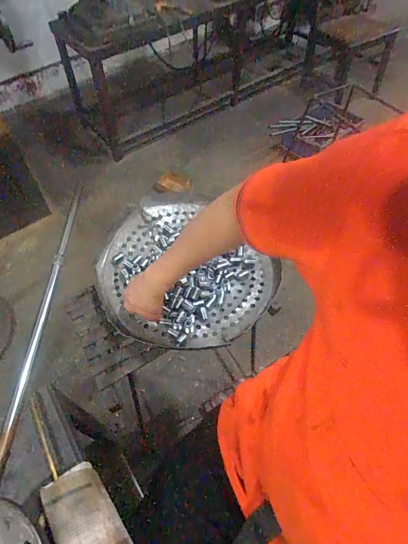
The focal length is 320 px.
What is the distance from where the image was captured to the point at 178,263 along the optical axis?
47.5 cm

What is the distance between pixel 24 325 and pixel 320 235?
5.493 ft

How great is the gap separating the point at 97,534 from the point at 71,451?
127 mm

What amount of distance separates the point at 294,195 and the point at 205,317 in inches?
16.01

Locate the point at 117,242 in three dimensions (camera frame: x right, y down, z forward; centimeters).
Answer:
(-20.0, -6.8, 73.6)

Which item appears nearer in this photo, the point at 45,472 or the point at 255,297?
the point at 45,472

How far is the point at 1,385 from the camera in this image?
139.0 cm

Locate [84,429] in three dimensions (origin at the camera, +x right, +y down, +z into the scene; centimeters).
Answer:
(-20.7, 27.3, 54.3)

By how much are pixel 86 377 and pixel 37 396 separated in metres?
0.086

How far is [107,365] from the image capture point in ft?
1.986

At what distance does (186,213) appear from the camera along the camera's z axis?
804 millimetres

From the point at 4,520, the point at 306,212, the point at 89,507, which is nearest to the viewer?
the point at 306,212

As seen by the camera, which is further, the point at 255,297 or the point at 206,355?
the point at 255,297

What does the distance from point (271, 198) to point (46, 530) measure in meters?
0.506

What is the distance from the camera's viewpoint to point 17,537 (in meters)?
0.331

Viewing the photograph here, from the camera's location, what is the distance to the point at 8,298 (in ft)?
5.127

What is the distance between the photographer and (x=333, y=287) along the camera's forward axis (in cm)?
25.6

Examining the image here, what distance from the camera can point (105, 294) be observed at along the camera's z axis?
26.17 inches

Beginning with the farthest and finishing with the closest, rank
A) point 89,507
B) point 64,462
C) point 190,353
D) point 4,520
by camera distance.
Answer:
1. point 190,353
2. point 64,462
3. point 89,507
4. point 4,520

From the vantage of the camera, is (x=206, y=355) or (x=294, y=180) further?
(x=206, y=355)

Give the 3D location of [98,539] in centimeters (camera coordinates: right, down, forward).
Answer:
(-14.5, 36.5, 42.8)

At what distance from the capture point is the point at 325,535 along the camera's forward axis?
28.3 cm

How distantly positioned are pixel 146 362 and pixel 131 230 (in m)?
0.316
